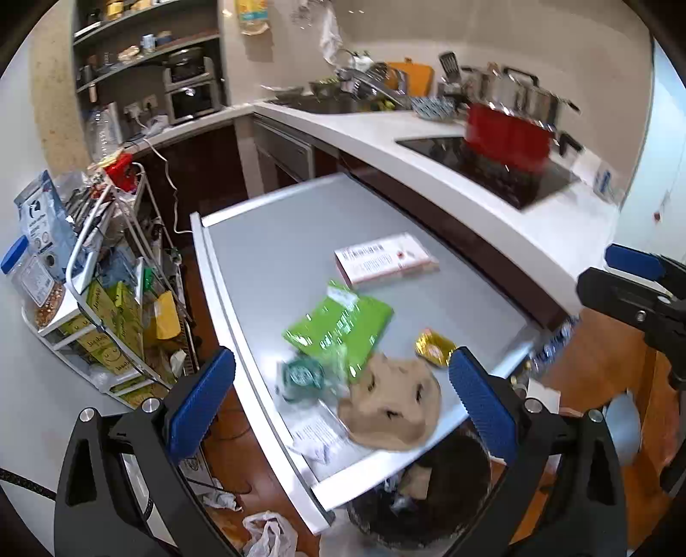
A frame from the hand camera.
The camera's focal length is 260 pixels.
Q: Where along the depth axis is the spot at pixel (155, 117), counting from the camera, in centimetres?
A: Close to 90.1 centimetres.
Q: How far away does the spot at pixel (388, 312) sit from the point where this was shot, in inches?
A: Estimated at 12.9 inches.
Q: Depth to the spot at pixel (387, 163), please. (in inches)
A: 17.3 inches from the camera.
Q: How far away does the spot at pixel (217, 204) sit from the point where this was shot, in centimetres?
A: I'd estimate 138.9 centimetres.
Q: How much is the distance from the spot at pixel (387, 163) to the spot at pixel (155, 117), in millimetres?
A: Estimated: 1290 millimetres.
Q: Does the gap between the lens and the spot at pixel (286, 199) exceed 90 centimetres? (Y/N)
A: N.
